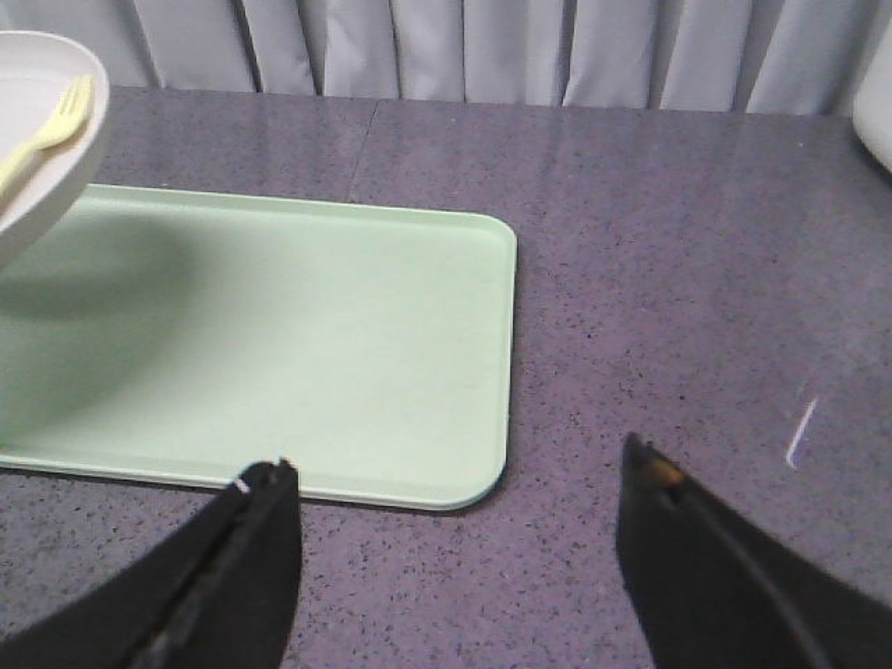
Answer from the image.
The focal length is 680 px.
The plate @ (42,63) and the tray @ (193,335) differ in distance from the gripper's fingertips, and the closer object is the tray.
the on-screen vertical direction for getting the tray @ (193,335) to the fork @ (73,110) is up
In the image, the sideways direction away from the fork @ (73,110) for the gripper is right.
